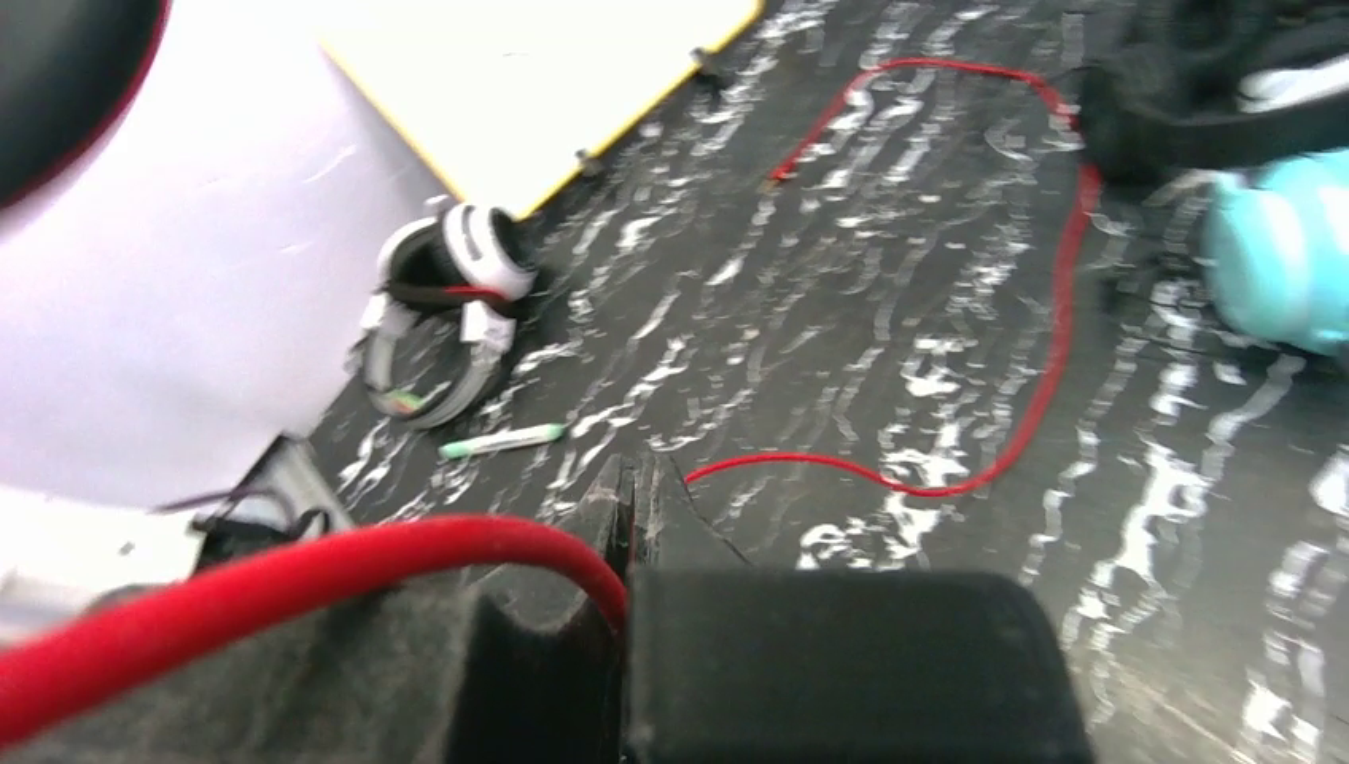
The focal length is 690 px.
Compute the norm of the vector from the white-and-black headphones @ (457, 263) to the green marker @ (517, 438). Reply in plain English.
roughly 6 inches
What is the distance between the camera and the white-and-black headphones? Reply in plain English.
That's 23 inches.
What is the longest measurement of the white-and-black headphones? Reply in plain English.
Roughly 8 inches at its longest.
